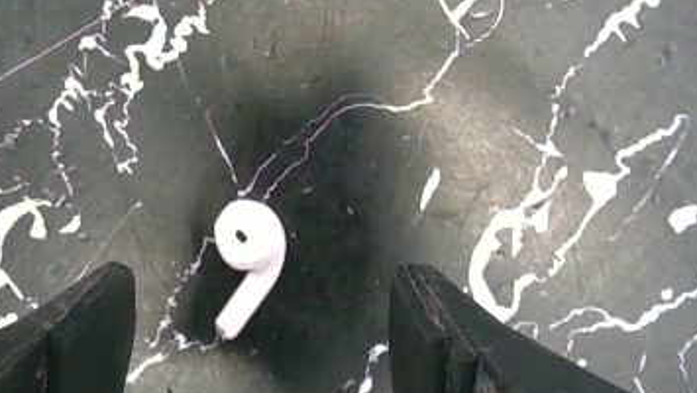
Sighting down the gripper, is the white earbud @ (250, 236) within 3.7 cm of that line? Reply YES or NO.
YES

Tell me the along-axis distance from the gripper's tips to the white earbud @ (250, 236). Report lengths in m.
The white earbud @ (250, 236) is 0.021 m ahead.

